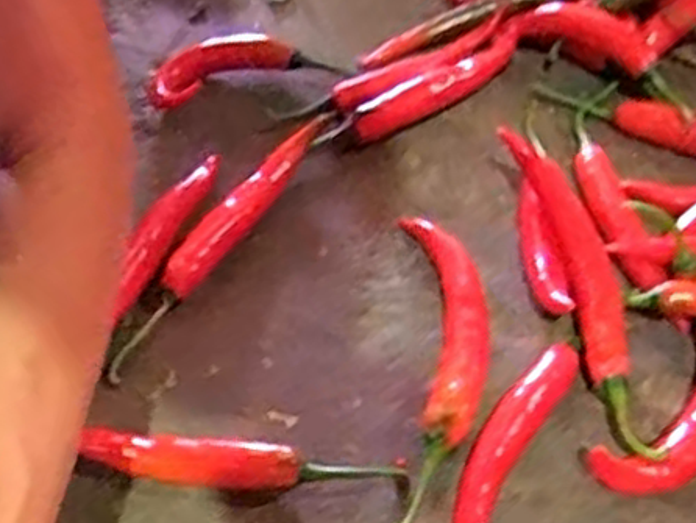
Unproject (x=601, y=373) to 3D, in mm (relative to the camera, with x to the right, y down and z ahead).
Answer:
(112, 50, 435)

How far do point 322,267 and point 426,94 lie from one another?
12.6cm

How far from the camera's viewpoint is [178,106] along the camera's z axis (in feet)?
1.796

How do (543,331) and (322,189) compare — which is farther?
(322,189)

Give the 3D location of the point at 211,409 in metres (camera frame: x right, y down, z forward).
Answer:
(-0.064, 0.070, 0.444)

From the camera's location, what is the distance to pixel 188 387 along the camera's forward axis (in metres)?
0.449

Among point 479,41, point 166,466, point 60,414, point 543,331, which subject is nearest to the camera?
point 60,414

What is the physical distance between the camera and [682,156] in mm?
537

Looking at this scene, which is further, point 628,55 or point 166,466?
point 628,55

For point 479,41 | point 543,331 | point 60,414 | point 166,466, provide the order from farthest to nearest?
point 479,41 → point 543,331 → point 166,466 → point 60,414

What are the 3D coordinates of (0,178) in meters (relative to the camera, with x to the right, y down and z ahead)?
(-0.123, -0.030, 0.333)

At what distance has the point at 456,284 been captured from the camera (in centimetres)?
46.3

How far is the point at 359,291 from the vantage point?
1.593 feet

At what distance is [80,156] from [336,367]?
17.2cm

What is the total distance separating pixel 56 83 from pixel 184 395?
17.5 centimetres

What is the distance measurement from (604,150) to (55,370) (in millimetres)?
330

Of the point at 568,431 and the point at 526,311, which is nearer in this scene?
the point at 568,431

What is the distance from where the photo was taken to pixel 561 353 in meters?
0.437

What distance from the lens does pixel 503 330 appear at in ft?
1.524

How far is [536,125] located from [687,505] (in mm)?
231

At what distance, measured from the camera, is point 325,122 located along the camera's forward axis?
542 mm

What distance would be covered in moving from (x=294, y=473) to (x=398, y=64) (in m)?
0.271

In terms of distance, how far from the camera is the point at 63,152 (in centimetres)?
33.1
